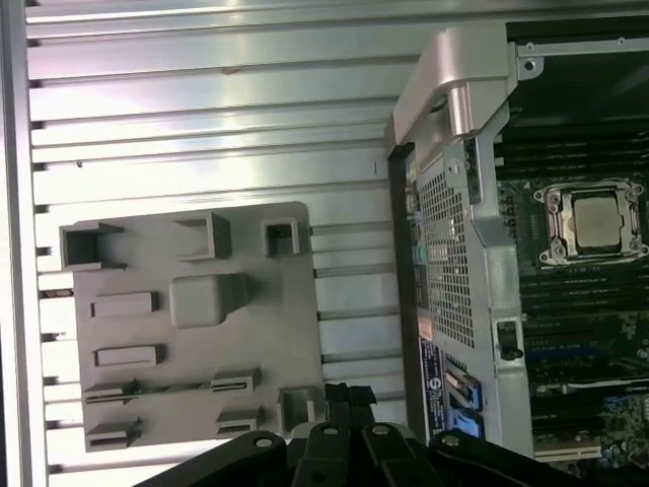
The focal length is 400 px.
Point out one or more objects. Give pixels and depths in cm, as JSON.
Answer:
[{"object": "ram", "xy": [167, 388], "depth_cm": 35.7}]

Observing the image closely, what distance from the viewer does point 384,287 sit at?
0.374 meters

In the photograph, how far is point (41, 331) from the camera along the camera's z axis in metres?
0.368

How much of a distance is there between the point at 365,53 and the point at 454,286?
249 millimetres

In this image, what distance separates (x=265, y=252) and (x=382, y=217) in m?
0.118

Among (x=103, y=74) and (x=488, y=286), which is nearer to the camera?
(x=488, y=286)

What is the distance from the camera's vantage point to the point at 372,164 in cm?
37.8

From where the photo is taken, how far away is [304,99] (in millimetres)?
380

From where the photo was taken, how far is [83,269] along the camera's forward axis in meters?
0.325

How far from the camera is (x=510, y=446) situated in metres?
0.203

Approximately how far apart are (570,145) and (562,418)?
0.806 feet

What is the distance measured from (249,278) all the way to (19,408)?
24.3cm

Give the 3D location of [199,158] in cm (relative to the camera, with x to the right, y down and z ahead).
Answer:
(-11.6, -8.5, 37.6)

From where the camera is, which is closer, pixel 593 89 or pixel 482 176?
pixel 482 176

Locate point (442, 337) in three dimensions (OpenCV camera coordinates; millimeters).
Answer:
(87, 64, 291)

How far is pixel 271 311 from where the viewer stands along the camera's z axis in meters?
0.365

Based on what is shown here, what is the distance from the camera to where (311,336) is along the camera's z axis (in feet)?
1.202

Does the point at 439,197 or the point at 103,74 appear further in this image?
the point at 103,74
